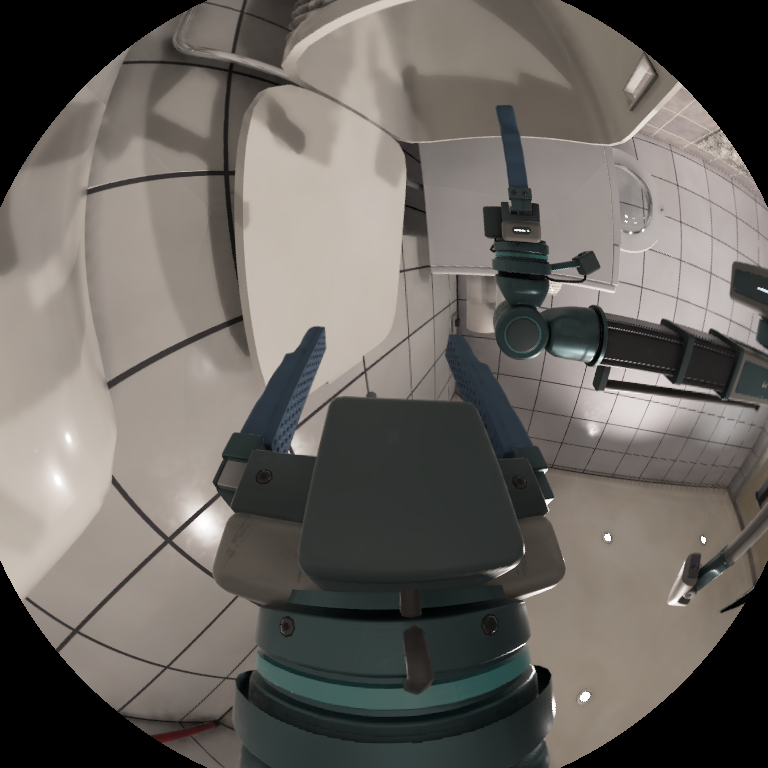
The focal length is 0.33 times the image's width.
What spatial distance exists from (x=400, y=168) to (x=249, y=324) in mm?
370

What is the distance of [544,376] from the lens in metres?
1.198

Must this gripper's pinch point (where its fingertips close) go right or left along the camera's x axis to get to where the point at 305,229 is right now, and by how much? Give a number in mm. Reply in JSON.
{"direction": "left", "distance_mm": 86}

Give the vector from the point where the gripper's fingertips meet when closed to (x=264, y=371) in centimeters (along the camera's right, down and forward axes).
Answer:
(-13.0, 1.5, 8.6)

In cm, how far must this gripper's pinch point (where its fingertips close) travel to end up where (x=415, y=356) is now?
68.1

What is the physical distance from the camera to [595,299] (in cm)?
88.2

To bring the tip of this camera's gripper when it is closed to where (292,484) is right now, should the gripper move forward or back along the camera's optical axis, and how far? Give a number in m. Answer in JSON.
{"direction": "back", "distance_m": 0.110}

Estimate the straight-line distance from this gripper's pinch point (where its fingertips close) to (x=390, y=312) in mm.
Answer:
339

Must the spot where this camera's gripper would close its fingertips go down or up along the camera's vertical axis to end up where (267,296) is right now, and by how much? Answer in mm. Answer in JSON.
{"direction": "up", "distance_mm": 57}

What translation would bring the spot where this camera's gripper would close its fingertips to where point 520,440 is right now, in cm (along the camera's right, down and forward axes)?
(5.0, 5.0, -8.1)

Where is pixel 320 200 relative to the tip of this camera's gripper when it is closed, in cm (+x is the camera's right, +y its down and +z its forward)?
(-7.3, -17.7, 6.2)

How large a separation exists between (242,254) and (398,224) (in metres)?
0.314

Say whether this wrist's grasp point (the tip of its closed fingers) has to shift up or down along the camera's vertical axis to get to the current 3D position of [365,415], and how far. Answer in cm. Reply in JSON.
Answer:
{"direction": "down", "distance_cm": 3.4}

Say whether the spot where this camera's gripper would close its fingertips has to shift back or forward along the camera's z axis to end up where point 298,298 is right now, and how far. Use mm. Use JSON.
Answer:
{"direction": "forward", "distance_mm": 96}

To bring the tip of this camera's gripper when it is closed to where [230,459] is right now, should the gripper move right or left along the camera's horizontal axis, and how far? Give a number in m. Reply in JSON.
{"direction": "left", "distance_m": 0.051}

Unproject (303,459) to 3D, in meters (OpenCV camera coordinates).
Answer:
(-0.021, 0.020, 0.063)

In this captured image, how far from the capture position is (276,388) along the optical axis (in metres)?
0.102

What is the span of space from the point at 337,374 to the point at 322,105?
0.379 m

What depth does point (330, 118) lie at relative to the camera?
6.76 inches

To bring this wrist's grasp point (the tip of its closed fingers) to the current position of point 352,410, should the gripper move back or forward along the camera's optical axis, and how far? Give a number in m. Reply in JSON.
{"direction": "back", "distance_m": 0.119}
